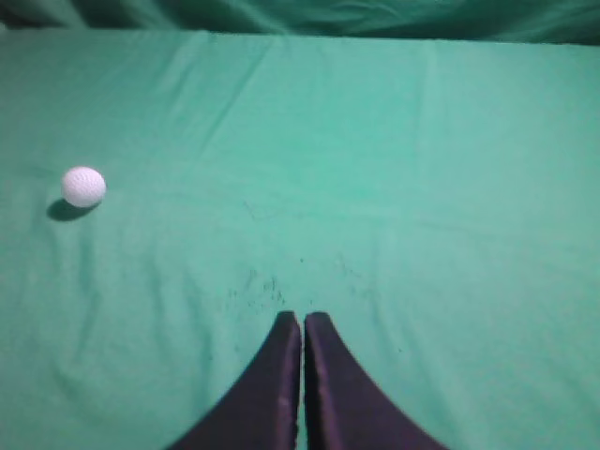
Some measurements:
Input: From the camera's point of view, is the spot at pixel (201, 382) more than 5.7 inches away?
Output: yes
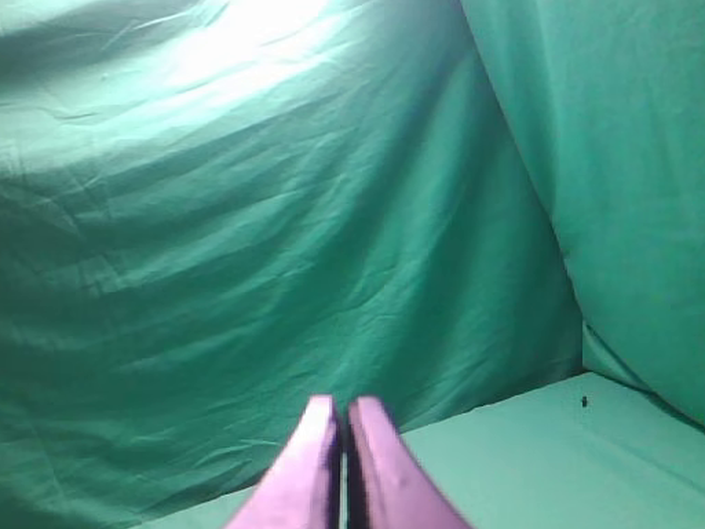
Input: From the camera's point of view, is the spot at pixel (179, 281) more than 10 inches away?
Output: yes
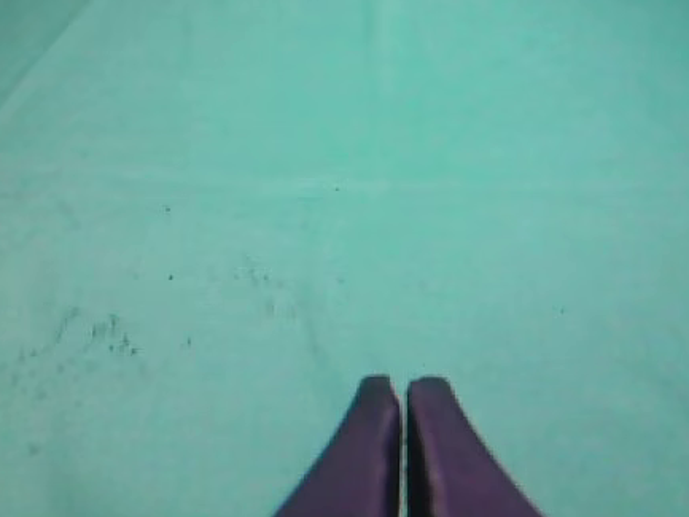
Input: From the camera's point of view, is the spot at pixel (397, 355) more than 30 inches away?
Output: no
